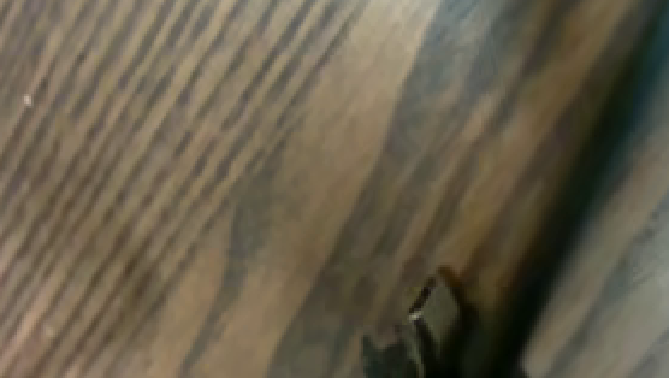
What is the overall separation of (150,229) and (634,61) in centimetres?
7.0

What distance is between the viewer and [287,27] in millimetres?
97

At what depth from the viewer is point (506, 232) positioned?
101 millimetres

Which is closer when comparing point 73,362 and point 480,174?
point 480,174

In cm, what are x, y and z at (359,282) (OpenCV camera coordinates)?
(0.4, 1.3, 11.1)

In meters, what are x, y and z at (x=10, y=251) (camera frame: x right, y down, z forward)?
(-0.046, 0.009, 0.125)

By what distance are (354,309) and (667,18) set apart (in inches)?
2.29

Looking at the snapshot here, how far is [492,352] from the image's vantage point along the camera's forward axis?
11.0 centimetres

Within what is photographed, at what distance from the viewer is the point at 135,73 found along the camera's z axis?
0.11 metres

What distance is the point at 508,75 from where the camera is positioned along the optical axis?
0.300 feet

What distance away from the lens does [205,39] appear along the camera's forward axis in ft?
0.33

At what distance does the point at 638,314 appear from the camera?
0.331ft

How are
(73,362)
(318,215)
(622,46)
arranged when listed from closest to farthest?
(622,46) → (318,215) → (73,362)

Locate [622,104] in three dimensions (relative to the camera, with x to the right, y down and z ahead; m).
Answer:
(0.034, -0.010, 0.089)

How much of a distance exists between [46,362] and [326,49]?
7.1 centimetres

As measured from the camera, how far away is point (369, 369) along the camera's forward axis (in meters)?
0.12

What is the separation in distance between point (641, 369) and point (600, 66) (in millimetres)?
44

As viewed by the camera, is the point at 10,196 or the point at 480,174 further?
the point at 10,196

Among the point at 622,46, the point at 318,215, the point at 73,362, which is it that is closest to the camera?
the point at 622,46

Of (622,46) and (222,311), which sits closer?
(622,46)

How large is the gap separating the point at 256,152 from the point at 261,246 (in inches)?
0.56

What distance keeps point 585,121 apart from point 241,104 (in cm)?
4.4

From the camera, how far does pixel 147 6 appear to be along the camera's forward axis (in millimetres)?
101
